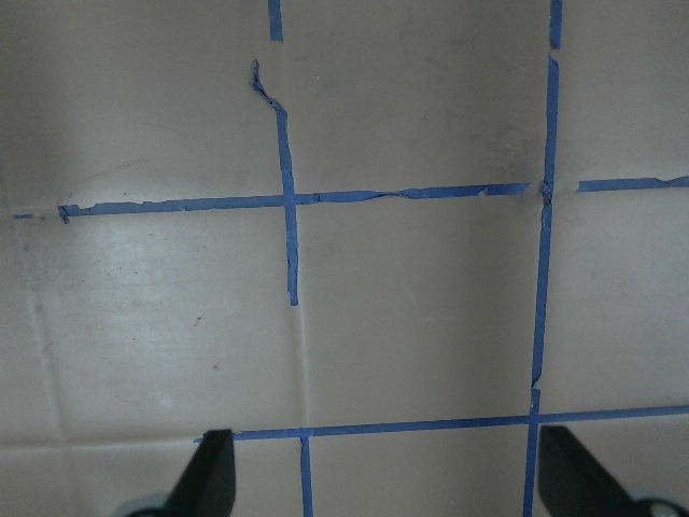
State how much farther from the camera pixel (322, 379) is than pixel (447, 59). (in cm) Roughly is fine. Answer in JSON. Answer: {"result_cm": 7}
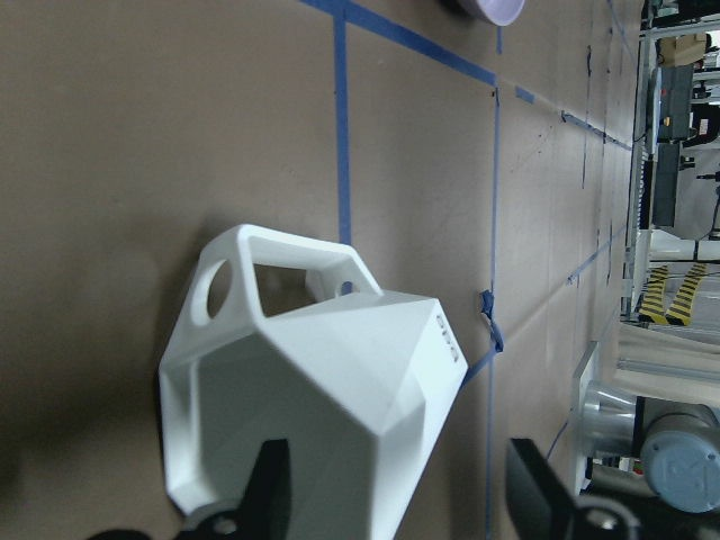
State how much farther from the camera pixel (332, 81) is than pixel (42, 435). (in cm) Roughly is fine. Answer in JSON. Answer: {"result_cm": 10}
